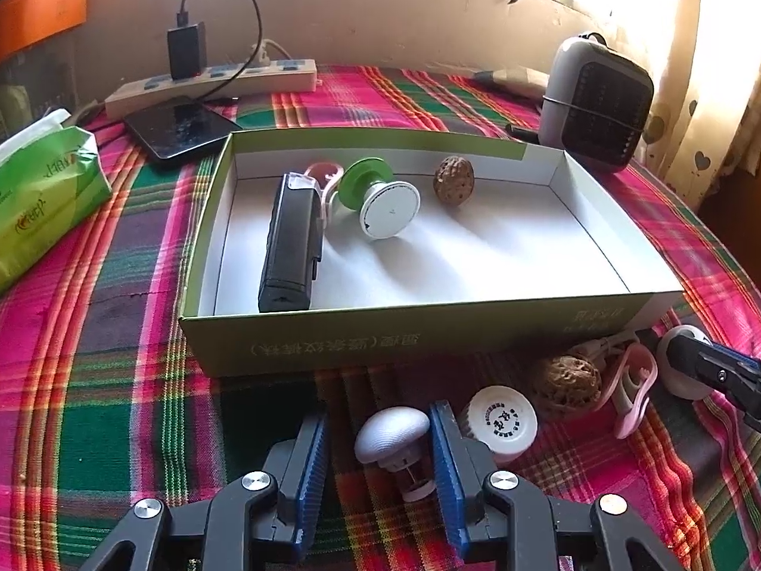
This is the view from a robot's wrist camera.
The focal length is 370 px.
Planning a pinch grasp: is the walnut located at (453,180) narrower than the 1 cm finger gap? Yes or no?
no

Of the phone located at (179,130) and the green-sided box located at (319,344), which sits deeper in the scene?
phone

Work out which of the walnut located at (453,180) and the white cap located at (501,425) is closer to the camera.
white cap

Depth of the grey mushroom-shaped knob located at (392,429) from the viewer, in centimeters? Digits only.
10.6

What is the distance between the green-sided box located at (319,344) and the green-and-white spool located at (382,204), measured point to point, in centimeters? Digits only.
8.3

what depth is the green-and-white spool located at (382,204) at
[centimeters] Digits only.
17.2

